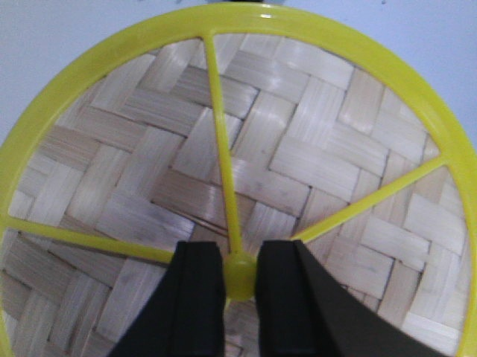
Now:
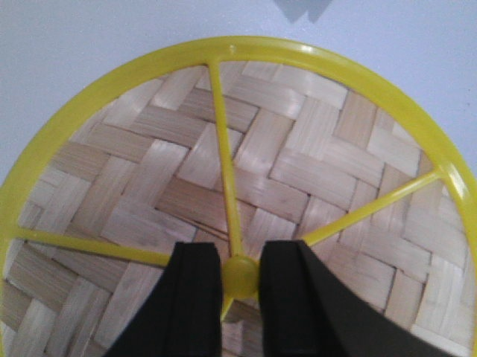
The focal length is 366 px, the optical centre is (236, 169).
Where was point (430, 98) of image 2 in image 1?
hidden
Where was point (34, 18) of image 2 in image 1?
out of view
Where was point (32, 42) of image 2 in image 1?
out of view
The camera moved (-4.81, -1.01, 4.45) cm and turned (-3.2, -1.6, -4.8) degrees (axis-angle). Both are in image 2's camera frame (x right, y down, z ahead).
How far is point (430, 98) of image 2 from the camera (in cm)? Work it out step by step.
Match in image 1: hidden, so can't triangulate
Depth ≈ 33.5 cm
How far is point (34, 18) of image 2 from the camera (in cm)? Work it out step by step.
Match in image 1: out of view, so can't triangulate
Depth ≈ 33.3 cm
